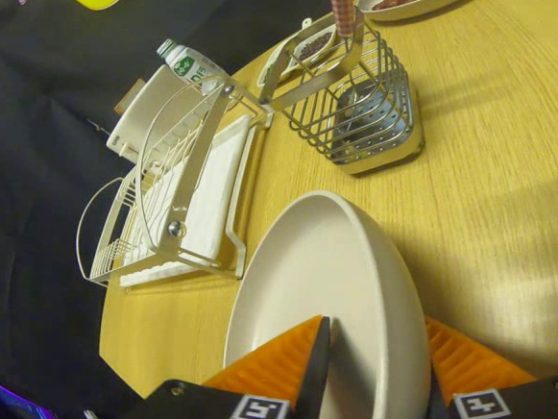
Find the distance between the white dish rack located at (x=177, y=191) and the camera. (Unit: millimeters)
In camera coordinates, the white dish rack located at (x=177, y=191) has a depth of 277 millimeters.
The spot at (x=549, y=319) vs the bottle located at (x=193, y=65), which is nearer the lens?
Of the bottle located at (x=193, y=65) and the spot at (x=549, y=319), the one nearer the lens is the spot at (x=549, y=319).
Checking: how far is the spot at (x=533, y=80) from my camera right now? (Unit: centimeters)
The spot at (x=533, y=80) lies at roughly 15.3 centimeters from the camera.
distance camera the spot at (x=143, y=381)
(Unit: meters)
The distance between the lens and the spot at (x=143, y=381) is 0.375 meters.
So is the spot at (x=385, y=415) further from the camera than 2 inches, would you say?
Yes
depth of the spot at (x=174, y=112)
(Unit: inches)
Measured from the camera, the spot at (x=174, y=112) is 22.5 inches away.
